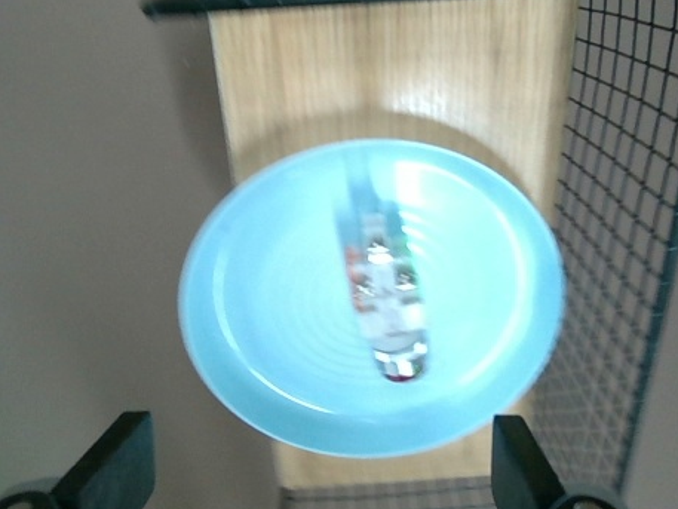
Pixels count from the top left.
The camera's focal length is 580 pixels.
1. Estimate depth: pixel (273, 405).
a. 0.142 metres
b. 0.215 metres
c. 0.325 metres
c
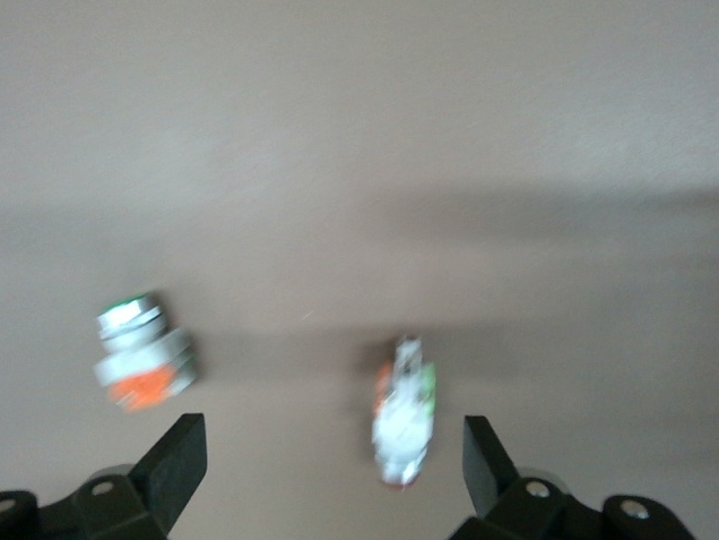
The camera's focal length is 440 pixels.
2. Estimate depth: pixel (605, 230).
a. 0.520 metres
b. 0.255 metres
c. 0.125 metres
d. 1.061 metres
b
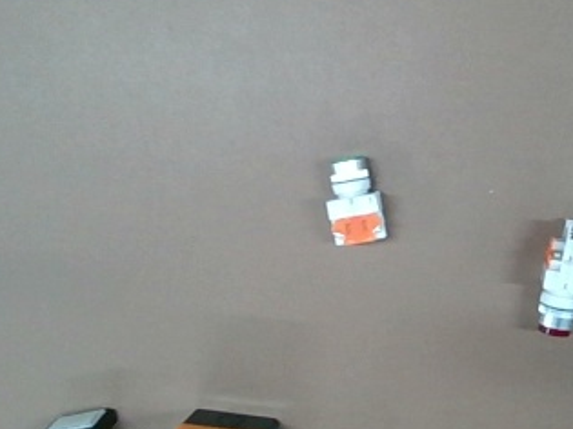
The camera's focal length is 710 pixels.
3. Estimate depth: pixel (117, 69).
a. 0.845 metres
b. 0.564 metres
b
